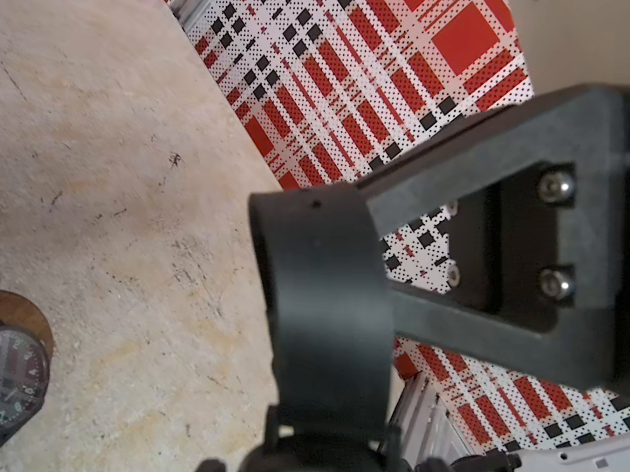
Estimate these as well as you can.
From the viewpoint, pixel <138, 194> is farther than pixel <280, 460> by approximately 0.35 m.
From the viewpoint, pixel <469, 39> is farther than pixel <528, 258> by approximately 0.52 m.
From the viewpoint, pixel <172, 229> is farther than pixel <68, 467> by approximately 0.18 m.
The distance between the lens and pixel <139, 60> is 0.56 m.
In the real scene, pixel <68, 467> and pixel <528, 258> are separated by 0.28 m, point to point.
The segment joining pixel <172, 229> and pixel <139, 60> has a length of 0.25 m.
